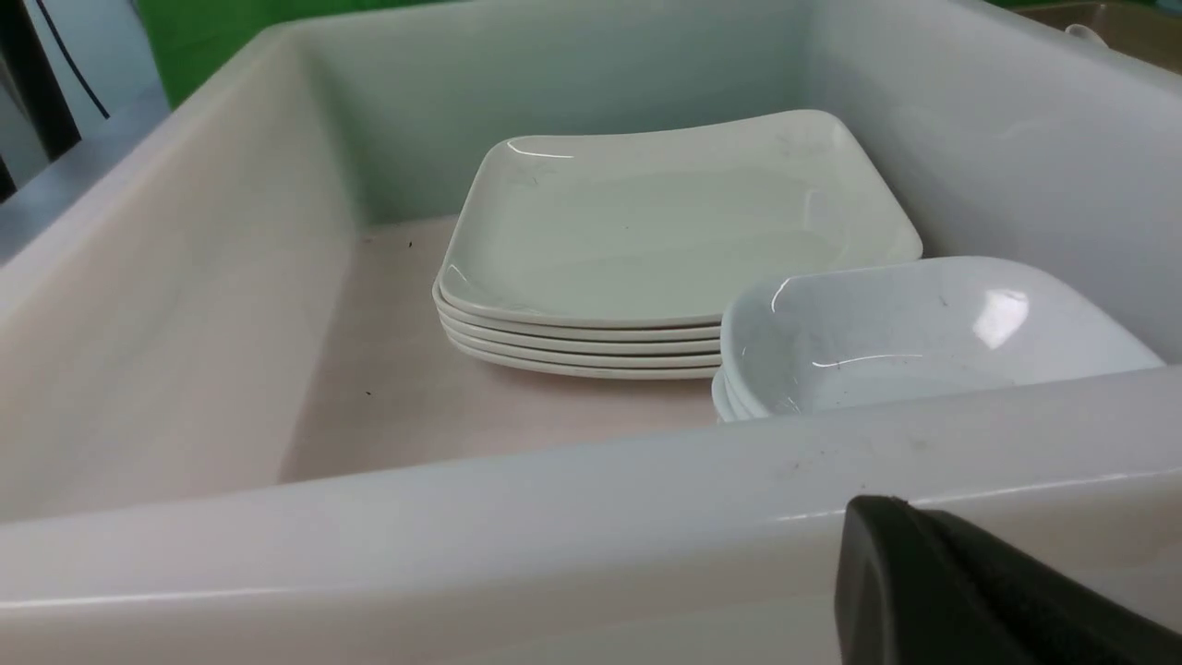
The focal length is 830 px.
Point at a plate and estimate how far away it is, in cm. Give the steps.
Location: (621, 227)
Edge pixels: (448, 247), (898, 203)
Apparent size = √((898 - 448)² + (247 - 203)²) = 452 px
Real size ≈ 24.6 cm
Distance = focal length · real size / apparent size = 830 · 24.6 / 452 = 45.2 cm
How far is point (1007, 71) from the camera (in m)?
0.371
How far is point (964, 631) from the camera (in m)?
0.085
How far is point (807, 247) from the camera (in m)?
0.454
